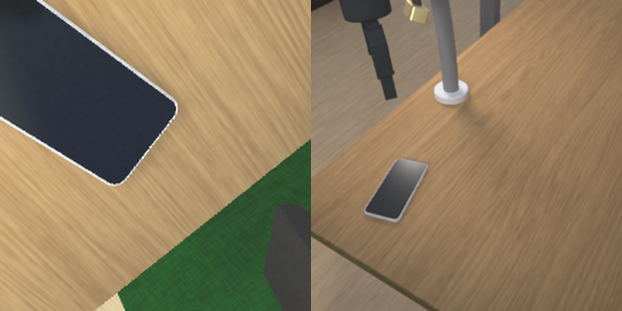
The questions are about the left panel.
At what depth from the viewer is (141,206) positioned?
1.278ft

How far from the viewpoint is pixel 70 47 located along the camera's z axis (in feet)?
1.041

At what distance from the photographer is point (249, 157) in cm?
40.5

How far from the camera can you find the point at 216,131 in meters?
0.386

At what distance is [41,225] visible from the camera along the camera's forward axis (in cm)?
36.7

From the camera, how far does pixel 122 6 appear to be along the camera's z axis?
32.8 cm

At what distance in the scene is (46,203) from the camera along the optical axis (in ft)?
1.185

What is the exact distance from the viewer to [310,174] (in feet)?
2.947
